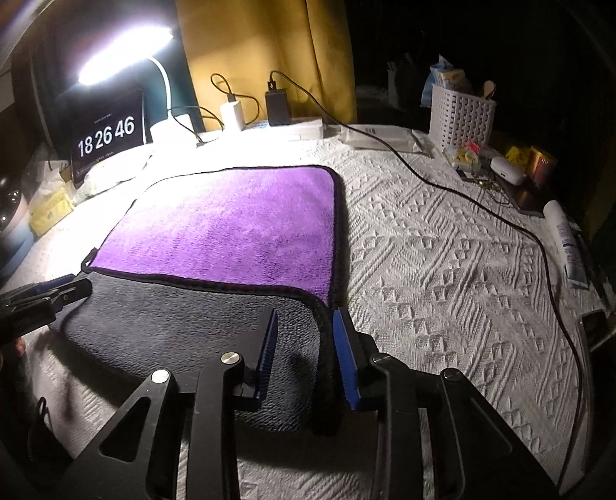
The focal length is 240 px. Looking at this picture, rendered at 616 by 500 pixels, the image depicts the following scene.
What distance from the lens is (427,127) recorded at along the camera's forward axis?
39.3 centimetres

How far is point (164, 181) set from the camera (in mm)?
321

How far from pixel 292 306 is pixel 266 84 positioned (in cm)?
41.9

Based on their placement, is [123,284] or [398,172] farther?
[398,172]

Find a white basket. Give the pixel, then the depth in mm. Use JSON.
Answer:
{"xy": [462, 115], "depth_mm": 269}

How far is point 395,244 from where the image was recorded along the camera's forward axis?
7.75 inches

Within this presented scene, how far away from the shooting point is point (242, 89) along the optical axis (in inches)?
15.00

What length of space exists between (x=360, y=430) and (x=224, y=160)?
15.05 inches

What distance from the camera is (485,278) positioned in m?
0.16

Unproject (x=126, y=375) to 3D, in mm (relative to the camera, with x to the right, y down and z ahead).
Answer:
(-117, 82, 107)

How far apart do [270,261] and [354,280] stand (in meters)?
0.07

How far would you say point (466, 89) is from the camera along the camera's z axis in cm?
25.2

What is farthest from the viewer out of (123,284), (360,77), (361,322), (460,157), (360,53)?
(360,77)

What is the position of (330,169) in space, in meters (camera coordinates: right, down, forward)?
(0.032, -0.104, 0.289)

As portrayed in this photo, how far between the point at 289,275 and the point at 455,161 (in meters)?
0.29

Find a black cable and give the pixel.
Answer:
(503,220)

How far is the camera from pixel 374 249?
195 millimetres

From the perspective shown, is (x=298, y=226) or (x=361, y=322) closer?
(x=361, y=322)

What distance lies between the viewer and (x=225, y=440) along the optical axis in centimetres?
4.2
